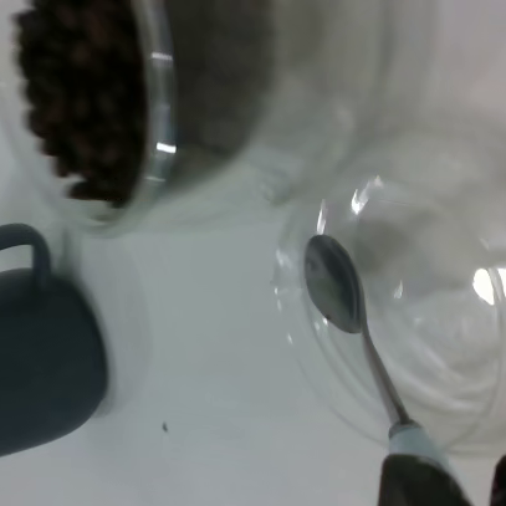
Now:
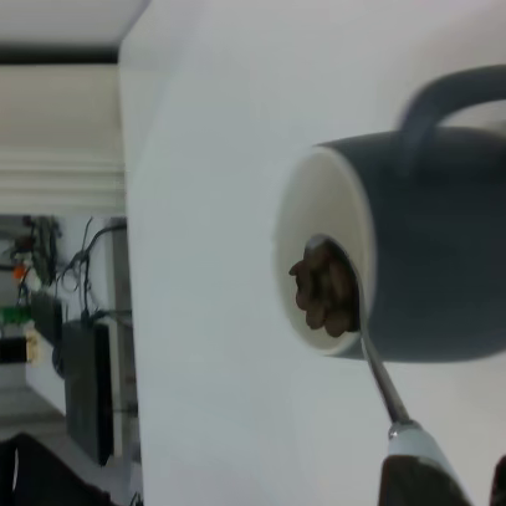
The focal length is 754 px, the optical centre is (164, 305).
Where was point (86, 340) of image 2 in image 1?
out of view
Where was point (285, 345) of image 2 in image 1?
[5, 468]
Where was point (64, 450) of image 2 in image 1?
out of view
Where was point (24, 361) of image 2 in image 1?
out of view
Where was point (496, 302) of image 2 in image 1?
[48, 390]
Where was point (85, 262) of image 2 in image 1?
out of view
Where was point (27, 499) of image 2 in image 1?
out of view
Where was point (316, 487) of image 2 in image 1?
out of view
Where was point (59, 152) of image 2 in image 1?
out of view
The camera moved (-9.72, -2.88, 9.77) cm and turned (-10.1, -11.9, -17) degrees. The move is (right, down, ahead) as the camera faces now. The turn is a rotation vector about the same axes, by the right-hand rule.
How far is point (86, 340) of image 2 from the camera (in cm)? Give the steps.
In image 1: out of view, so can't triangulate
Depth by eye ≈ 140.5 cm
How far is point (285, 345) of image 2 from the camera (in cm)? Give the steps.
In image 1: (5, 468)
Lens distortion: small
Without the rotation = (5, 468) rotated by (10.1, 11.9, 17) degrees = (144, 303)
Disparity in x = 144 - 285 = -141 px
Pixels from centre = 144 - 164 = -20 px
Depth = (focal length · move right - pixels from centre · move ahead) / disparity = (754 · (-9.72) - (-20) · 9.77) / (-141) = (-7328.88 - (-195.4)) / (-141) = -7133.48 / (-141) = 50.6 cm
